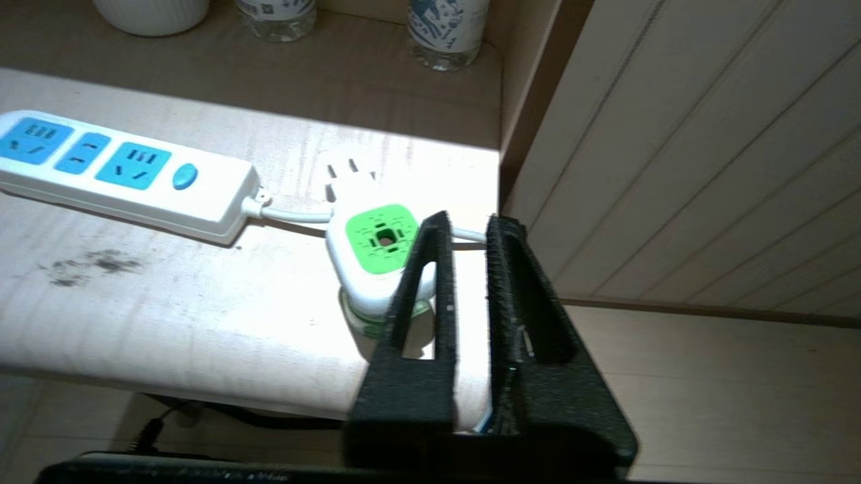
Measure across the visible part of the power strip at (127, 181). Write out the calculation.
Physical size ≈ 5.6 cm
Opposite edges: (119, 217), (138, 136)
Size in the image = √((138 - 119)² + (217 - 136)²) = 83 px
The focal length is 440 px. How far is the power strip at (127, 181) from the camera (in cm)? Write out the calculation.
Depth = focal length × physical size / size in the image = 440 × 5.6 / 83 = 29.7 cm
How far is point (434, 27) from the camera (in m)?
0.37
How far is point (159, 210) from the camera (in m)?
0.27
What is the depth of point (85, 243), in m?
0.28
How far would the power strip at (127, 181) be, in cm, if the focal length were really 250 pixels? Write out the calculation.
Depth = focal length × physical size / size in the image = 250 × 5.6 / 83 = 16.9 cm
